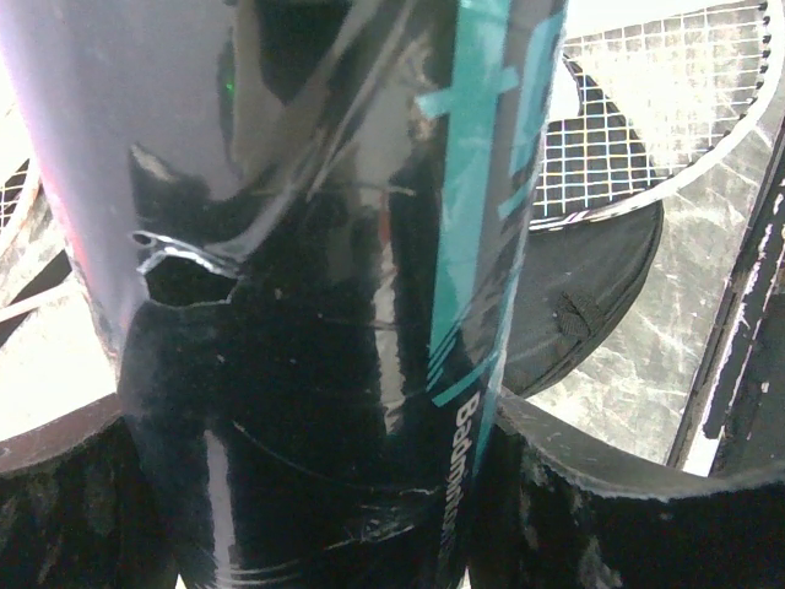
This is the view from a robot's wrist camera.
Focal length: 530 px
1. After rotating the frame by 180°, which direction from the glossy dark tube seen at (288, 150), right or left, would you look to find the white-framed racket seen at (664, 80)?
Left
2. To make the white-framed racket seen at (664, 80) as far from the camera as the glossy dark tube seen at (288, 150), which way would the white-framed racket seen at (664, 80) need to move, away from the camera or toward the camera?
Toward the camera
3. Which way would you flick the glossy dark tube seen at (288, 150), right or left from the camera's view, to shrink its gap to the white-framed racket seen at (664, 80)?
Right
